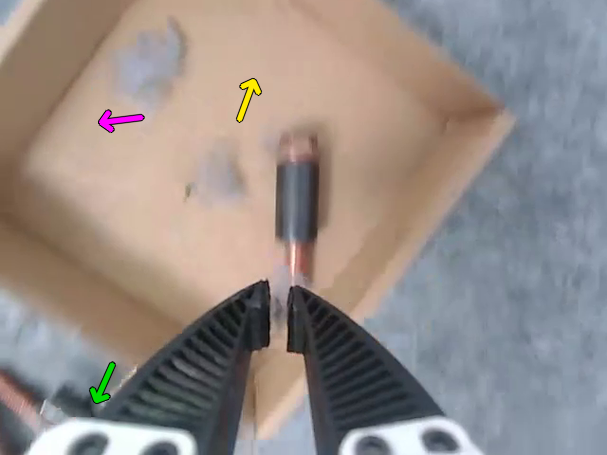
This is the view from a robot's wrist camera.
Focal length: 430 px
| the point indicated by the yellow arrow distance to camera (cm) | 18 |
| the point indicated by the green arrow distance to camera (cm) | 19 |
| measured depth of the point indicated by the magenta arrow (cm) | 18 |
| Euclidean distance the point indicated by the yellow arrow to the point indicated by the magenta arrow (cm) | 7 |
